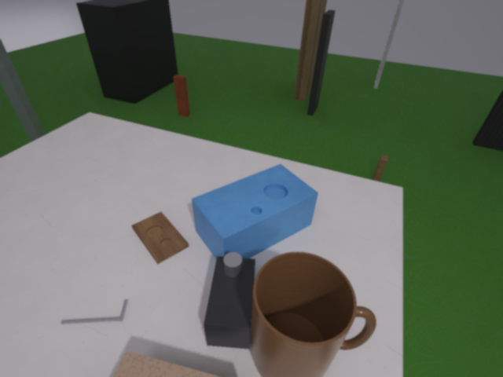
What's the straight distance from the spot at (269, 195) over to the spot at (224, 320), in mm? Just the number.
195
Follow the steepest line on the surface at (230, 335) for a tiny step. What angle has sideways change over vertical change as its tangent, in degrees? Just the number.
0
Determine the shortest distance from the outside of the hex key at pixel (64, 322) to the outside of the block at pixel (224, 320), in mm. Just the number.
104
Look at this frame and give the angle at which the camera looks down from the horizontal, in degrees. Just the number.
39
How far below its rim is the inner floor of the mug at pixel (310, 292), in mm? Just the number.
112
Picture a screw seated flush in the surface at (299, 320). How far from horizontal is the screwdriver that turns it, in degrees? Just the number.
89
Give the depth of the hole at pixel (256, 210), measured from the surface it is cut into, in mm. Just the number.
9
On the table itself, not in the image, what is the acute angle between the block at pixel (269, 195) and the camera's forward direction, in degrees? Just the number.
54
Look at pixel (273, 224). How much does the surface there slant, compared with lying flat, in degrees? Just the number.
90
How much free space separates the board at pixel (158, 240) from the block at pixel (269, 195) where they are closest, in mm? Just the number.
22
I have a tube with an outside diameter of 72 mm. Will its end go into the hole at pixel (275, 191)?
No.
